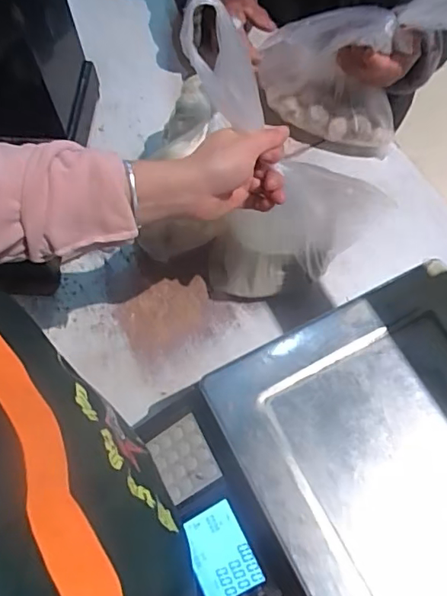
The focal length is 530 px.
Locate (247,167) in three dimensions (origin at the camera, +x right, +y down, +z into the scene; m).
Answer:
(0.021, -0.114, 0.470)

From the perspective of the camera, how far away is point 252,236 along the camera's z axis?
636mm

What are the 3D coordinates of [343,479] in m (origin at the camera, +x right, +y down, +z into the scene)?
(0.108, 0.165, 0.479)

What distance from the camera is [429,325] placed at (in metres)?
0.54

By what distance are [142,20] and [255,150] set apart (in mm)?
629

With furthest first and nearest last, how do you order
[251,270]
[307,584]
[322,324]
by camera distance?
[251,270] > [322,324] > [307,584]

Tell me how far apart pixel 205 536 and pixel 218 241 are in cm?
34.8

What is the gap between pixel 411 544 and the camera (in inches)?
18.09

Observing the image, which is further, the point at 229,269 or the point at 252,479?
the point at 229,269

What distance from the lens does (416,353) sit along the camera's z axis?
20.62 inches

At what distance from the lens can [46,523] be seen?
0.27 metres

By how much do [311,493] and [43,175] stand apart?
357 millimetres

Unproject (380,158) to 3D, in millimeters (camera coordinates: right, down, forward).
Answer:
(234, -207, 802)

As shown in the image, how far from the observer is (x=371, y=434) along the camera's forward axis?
1.621 feet

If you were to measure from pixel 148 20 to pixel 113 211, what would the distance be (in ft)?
2.16

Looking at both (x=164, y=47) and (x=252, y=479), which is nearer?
(x=252, y=479)

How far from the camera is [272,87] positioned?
2.604ft

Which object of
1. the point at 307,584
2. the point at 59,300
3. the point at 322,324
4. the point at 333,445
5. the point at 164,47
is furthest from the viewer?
the point at 164,47

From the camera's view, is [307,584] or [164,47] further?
[164,47]

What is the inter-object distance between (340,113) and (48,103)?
40.0cm

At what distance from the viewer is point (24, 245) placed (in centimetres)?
45.8

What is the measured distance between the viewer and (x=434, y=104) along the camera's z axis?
214.3 centimetres

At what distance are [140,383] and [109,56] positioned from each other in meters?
0.56
